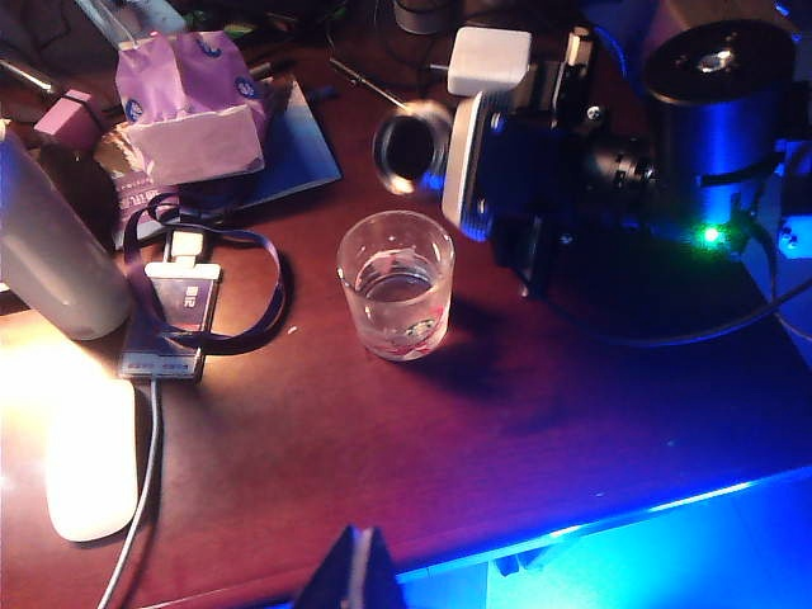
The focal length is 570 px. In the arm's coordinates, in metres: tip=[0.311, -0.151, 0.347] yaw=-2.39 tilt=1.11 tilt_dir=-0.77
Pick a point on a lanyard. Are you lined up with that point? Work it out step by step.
Lanyard: at (179, 311)
Going straight down, the gripper lands: below the picture
Offset right in the picture ≈ -0.208 m
Offset up in the picture ≈ 0.233 m
Picture right, in the arm's axes = (cos(yaw), sin(yaw)) = (cos(-2.39), sin(-2.39)) = (-0.731, -0.683)
Picture up, in the arm's axes = (-sin(yaw), cos(yaw)) = (0.683, -0.731)
Move = offset right × picture right + offset up × picture up = -0.208 × (-0.731, -0.683) + 0.233 × (0.683, -0.731) = (0.311, -0.028) m
Goal = tip + move = (0.311, -0.151) + (0.311, -0.028) = (0.622, -0.179) m
Distance to move = √(0.311² + (-0.028)²) = 0.312 m
Lined up (within 0.02 m)? 0.312 ≥ 0.02, so no
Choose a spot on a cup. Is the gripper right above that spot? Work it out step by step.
Cup: at (396, 286)
Going straight down, the gripper lands: below the picture
Offset right in the picture ≈ -0.032 m
Offset up in the picture ≈ 0.242 m
Picture right, in the arm's axes = (cos(yaw), sin(yaw)) = (cos(-2.39), sin(-2.39)) = (-0.731, -0.683)
Picture up, in the arm's axes = (-sin(yaw), cos(yaw)) = (0.683, -0.731)
Move = offset right × picture right + offset up × picture up = -0.032 × (-0.731, -0.683) + 0.242 × (0.683, -0.731) = (0.189, -0.155) m
Goal = tip + move = (0.311, -0.151) + (0.189, -0.155) = (0.500, -0.306) m
Distance to move = √(0.189² + (-0.155)²) = 0.244 m
Lined up (within 0.02 m)? 0.244 ≥ 0.02, so no
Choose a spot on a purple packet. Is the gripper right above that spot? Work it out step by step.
Purple packet: at (192, 107)
Going straight down, the gripper lands: below the picture
Offset right in the picture ≈ -0.191 m
Offset up in the picture ≈ 0.364 m
Picture right, in the arm's axes = (cos(yaw), sin(yaw)) = (cos(-2.39), sin(-2.39)) = (-0.731, -0.683)
Picture up, in the arm's axes = (-sin(yaw), cos(yaw)) = (0.683, -0.731)
Move = offset right × picture right + offset up × picture up = -0.191 × (-0.731, -0.683) + 0.364 × (0.683, -0.731) = (0.388, -0.136) m
Goal = tip + move = (0.311, -0.151) + (0.388, -0.136) = (0.699, -0.287) m
Distance to move = √(0.388² + (-0.136)²) = 0.411 m
Lined up (within 0.02 m)? 0.411 ≥ 0.02, so no
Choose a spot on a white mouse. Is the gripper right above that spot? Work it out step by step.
White mouse: at (89, 463)
Going straight down, the gripper lands: below the picture
Offset right in the picture ≈ -0.240 m
Offset up in the picture ≈ 0.109 m
Picture right, in the arm's axes = (cos(yaw), sin(yaw)) = (cos(-2.39), sin(-2.39)) = (-0.731, -0.683)
Picture up, in the arm's axes = (-sin(yaw), cos(yaw)) = (0.683, -0.731)
Move = offset right × picture right + offset up × picture up = -0.240 × (-0.731, -0.683) + 0.109 × (0.683, -0.731) = (0.250, 0.084) m
Goal = tip + move = (0.311, -0.151) + (0.250, 0.084) = (0.561, -0.067) m
Distance to move = √(0.250² + 0.084²) = 0.264 m
Lined up (within 0.02 m)? 0.264 ≥ 0.02, so no
